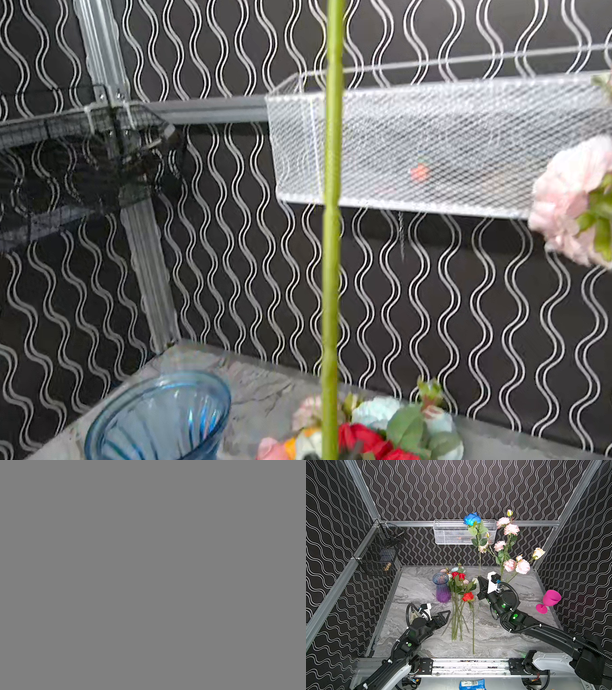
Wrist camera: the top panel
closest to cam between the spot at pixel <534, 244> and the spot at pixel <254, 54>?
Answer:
Should be the spot at pixel <534, 244>.
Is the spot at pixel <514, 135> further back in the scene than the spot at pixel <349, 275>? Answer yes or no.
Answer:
No.
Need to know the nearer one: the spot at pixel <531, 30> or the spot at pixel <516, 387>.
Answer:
The nearer one is the spot at pixel <531, 30>.
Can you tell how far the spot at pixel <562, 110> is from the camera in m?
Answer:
The depth is 0.335 meters.
